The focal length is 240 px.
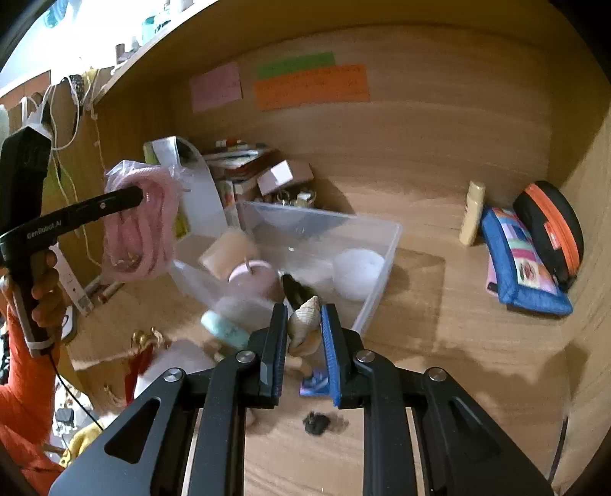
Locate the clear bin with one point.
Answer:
(378,244)

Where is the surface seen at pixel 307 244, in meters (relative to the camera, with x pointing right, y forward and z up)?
(0.009, 0.349, 0.014)

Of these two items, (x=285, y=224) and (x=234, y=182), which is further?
(x=234, y=182)

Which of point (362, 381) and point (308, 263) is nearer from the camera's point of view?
point (362, 381)

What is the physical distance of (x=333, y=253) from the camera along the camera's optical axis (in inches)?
13.05

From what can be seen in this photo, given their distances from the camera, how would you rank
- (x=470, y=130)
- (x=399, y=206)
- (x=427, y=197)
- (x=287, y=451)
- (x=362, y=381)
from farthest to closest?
(x=399, y=206), (x=427, y=197), (x=470, y=130), (x=287, y=451), (x=362, y=381)

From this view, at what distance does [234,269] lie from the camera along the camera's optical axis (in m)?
0.275

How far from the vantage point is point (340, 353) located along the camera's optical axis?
0.252ft

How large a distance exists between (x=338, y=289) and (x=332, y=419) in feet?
0.481

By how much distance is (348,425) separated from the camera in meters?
0.154

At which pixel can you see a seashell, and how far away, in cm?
[304,324], 11.3 cm

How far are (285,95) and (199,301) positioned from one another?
0.364m

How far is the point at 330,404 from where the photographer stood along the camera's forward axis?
0.174 metres

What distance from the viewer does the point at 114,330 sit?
0.870ft

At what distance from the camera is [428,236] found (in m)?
0.349

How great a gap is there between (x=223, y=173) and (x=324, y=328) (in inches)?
13.05

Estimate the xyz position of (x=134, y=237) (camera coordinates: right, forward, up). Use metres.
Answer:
(-0.152, 0.175, 0.015)

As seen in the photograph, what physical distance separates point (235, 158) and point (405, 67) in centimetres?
31.6

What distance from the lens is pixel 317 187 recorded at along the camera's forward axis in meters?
0.429
